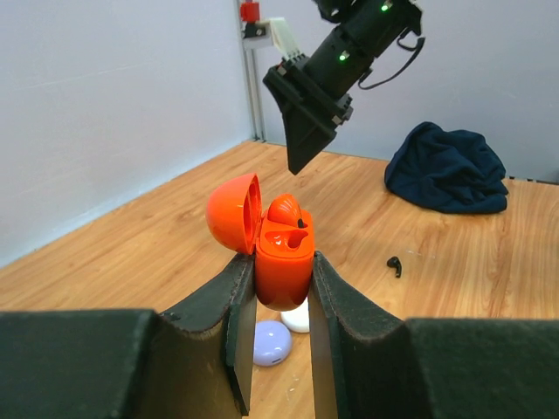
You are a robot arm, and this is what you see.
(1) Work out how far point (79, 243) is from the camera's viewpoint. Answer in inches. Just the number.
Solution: 22.2
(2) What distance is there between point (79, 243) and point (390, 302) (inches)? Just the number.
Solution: 19.6
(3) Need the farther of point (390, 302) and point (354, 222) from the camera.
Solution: point (354, 222)
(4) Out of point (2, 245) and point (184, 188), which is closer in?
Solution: point (2, 245)
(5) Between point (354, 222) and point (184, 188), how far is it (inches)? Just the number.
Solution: 14.3
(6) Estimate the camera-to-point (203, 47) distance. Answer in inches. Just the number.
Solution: 31.1
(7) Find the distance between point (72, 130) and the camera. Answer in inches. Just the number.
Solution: 23.4
